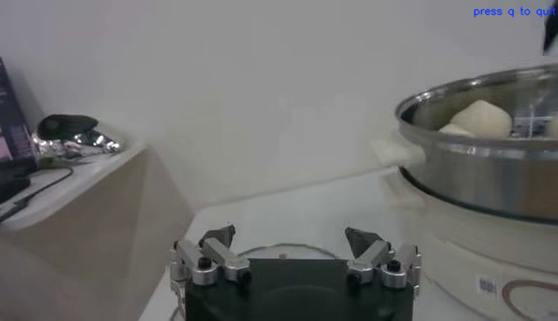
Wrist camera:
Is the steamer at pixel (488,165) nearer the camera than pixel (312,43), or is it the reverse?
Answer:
The steamer at pixel (488,165)
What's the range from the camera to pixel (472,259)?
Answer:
11.7 inches
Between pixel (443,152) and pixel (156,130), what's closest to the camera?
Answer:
Pixel (443,152)
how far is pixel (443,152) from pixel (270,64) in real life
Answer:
17.4 inches
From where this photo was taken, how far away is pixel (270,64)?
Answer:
24.5 inches
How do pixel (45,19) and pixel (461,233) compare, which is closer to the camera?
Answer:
Pixel (461,233)
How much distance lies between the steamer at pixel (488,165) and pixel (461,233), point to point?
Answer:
3.6 inches
